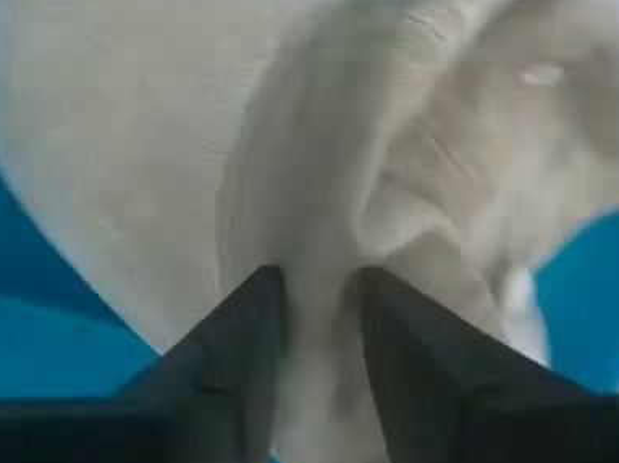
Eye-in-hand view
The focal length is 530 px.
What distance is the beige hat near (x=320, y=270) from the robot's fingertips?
The fingertips are 0.8cm from the beige hat near (x=320, y=270).
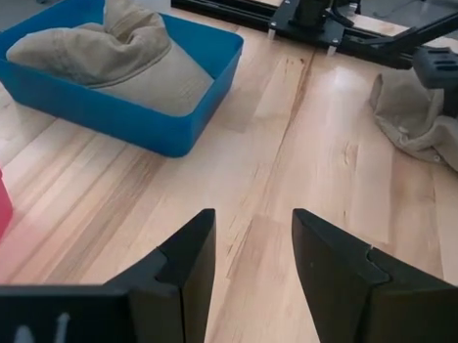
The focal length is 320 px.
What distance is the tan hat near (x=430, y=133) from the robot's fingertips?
The fingertips are 35.8cm from the tan hat near (x=430, y=133).
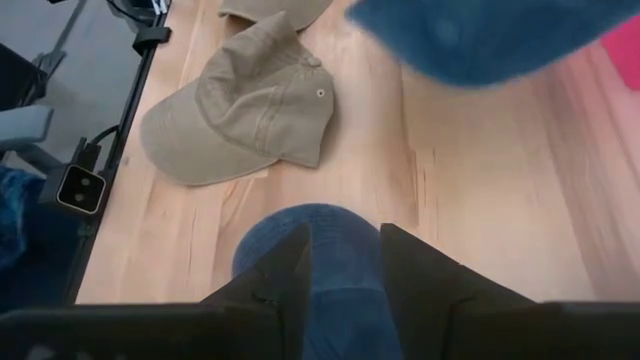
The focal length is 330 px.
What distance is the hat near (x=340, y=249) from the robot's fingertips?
The fingertips are 14.1cm from the hat near (x=340, y=249).
